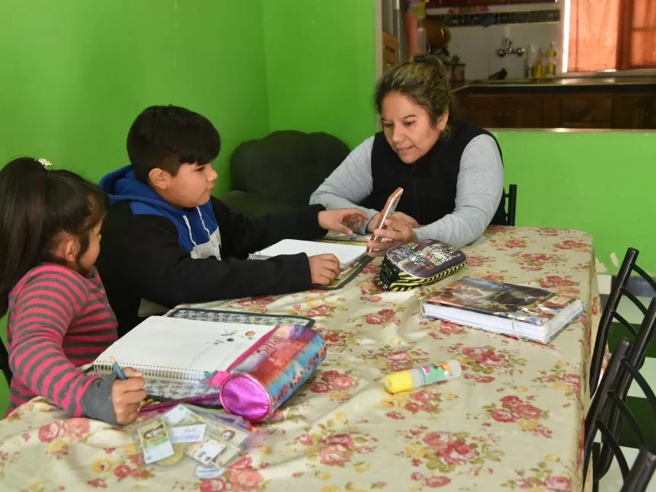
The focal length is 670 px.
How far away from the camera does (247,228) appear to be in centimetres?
203

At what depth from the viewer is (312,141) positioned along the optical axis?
334 cm

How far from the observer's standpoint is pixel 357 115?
350 cm

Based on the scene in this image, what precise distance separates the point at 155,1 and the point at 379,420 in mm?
2025

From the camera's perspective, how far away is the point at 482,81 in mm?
4699

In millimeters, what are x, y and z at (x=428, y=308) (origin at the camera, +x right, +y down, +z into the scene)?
(209, 129, 1402)

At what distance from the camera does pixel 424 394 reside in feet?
3.60

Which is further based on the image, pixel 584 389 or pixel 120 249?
pixel 120 249

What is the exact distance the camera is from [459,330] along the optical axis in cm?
134

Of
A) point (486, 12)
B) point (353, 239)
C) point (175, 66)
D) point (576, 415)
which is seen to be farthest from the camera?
point (486, 12)

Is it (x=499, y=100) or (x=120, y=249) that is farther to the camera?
(x=499, y=100)

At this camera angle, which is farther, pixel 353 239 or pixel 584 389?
pixel 353 239

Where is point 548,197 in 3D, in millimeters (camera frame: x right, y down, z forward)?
(1122, -246, 3434)

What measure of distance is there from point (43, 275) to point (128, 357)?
233mm

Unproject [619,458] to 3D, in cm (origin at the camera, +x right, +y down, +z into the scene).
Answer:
(46, 34, 107)

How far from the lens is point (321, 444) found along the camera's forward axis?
970 mm

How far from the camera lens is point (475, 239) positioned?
6.51 ft

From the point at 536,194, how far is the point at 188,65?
1838 mm

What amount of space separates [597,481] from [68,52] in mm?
1883

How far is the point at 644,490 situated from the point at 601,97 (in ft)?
12.0

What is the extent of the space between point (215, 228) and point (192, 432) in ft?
3.22

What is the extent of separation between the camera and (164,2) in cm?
256

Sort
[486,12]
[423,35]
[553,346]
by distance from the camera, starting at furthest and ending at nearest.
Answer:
1. [486,12]
2. [423,35]
3. [553,346]
